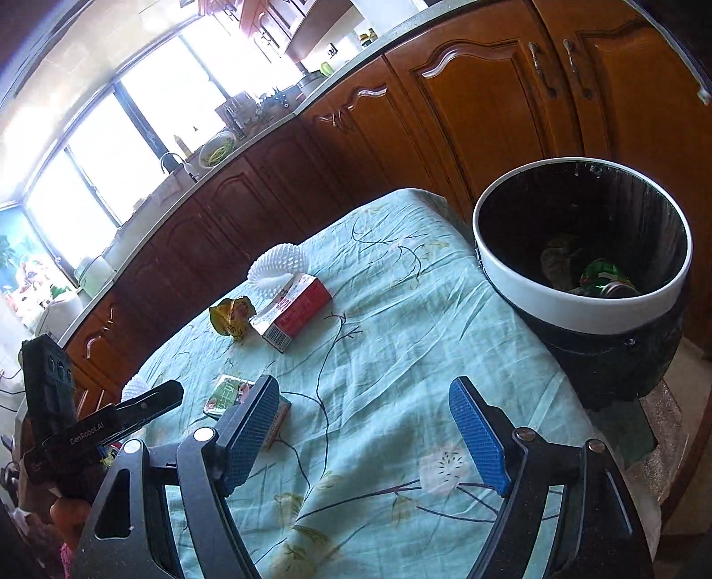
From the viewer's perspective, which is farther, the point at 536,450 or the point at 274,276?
the point at 274,276

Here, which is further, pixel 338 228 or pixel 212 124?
pixel 212 124

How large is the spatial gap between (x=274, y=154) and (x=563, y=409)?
1.525 meters

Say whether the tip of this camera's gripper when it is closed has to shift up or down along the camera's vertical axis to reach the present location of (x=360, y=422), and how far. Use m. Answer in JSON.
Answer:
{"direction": "down", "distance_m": 0.040}

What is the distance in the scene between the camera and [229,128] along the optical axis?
1.351m

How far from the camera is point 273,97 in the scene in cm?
134.1

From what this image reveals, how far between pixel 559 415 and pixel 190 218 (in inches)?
61.00

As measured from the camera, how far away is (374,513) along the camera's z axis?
0.121 m

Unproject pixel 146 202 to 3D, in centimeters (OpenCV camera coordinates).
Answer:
(-149.1, -71.0, 136.6)

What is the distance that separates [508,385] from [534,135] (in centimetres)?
53.4

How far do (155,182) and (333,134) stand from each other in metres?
1.430

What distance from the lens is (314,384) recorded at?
21.7cm

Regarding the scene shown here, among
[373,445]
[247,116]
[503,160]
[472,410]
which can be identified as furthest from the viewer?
[247,116]

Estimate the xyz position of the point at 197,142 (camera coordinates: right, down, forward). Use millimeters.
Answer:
(-1132, -1125, 1402)

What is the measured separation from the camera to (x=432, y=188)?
0.852 meters

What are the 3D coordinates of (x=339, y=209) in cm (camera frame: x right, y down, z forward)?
(-12.8, -56.0, 153.0)

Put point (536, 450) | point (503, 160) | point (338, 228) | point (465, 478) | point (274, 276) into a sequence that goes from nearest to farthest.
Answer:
point (536, 450) → point (465, 478) → point (274, 276) → point (338, 228) → point (503, 160)

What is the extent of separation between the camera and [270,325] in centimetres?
25.8

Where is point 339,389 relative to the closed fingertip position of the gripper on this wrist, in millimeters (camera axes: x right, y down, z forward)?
(-17, 26, 70)

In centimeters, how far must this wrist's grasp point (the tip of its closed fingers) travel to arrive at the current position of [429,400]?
5.1

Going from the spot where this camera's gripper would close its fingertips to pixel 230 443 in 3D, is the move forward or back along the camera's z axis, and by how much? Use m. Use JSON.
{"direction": "back", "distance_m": 0.059}

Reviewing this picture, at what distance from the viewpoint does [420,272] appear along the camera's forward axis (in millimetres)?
239

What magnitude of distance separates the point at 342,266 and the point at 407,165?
0.716m

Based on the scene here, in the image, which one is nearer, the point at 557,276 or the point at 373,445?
the point at 373,445

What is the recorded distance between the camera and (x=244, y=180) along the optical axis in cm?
123.2

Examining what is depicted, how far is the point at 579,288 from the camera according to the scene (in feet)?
0.702

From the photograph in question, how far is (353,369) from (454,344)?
78 mm
